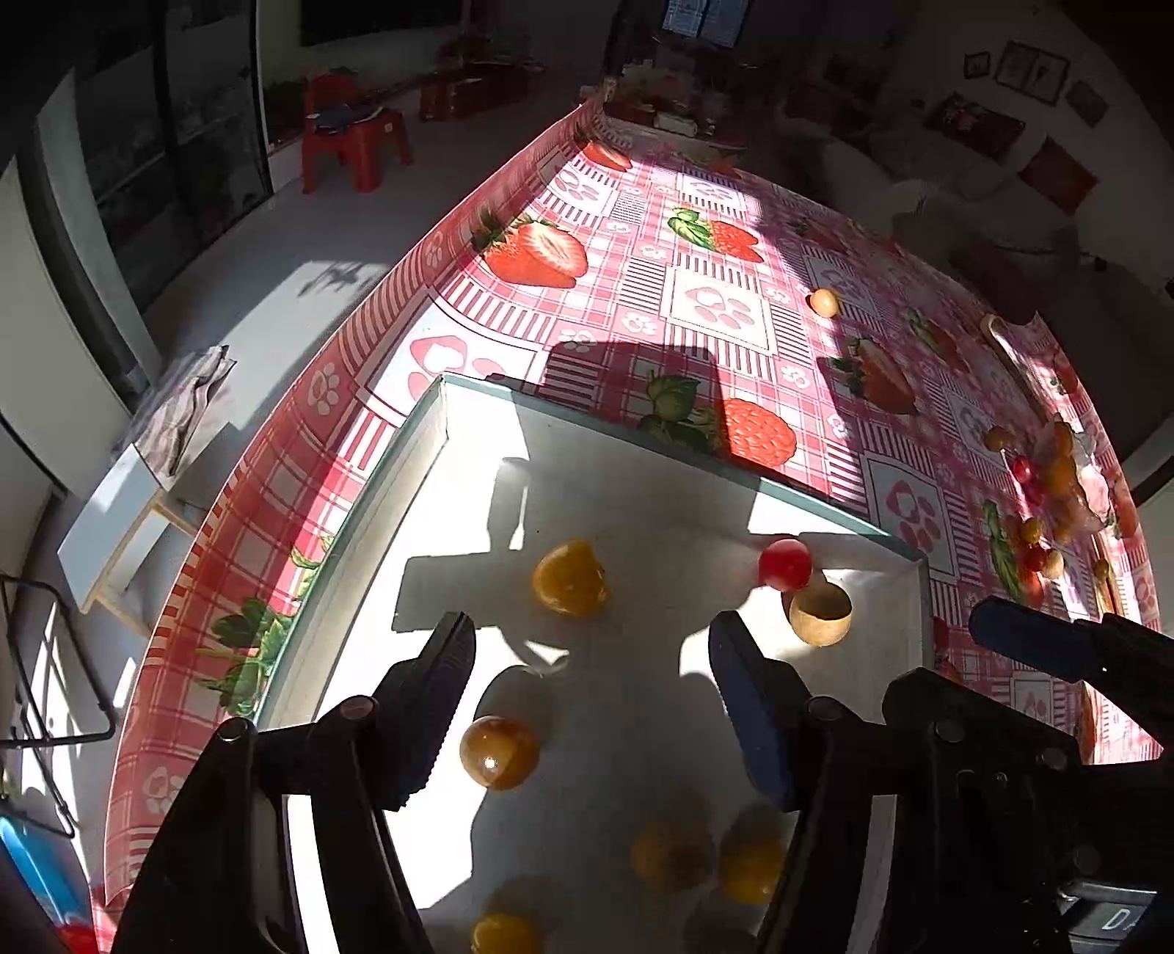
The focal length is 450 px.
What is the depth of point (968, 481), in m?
0.24
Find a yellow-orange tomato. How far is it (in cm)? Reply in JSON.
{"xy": [569, 584], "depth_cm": 13.9}
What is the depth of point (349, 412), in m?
0.15
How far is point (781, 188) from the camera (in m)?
0.45
